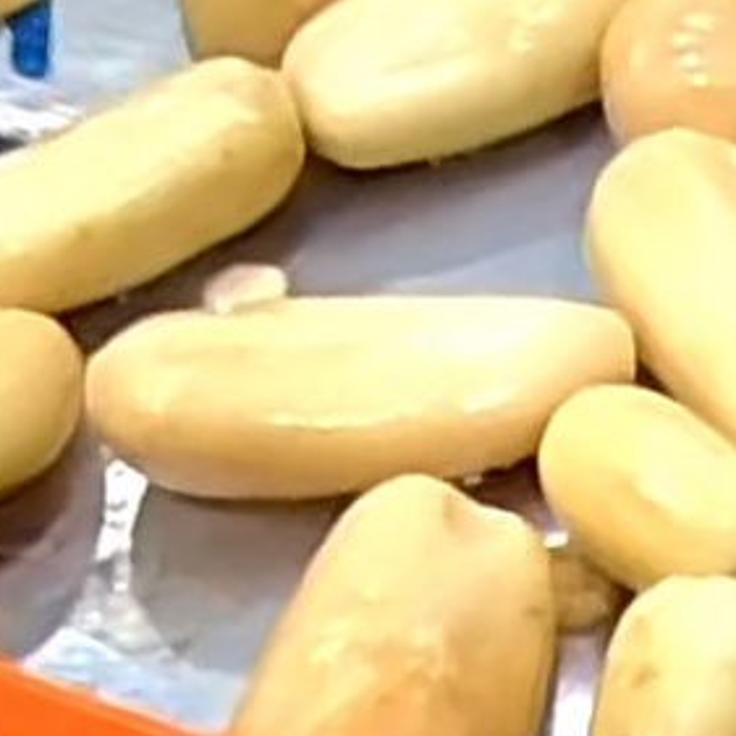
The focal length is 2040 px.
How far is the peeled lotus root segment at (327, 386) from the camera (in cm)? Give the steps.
Edges: (85, 375), (636, 375)
Physical size ≈ 18.9 cm
Size in the image = 636 - 85 = 551 px
Distance from the camera = focal length · physical size / size in the image = 2040 · 18.9 / 551 = 70.0 cm
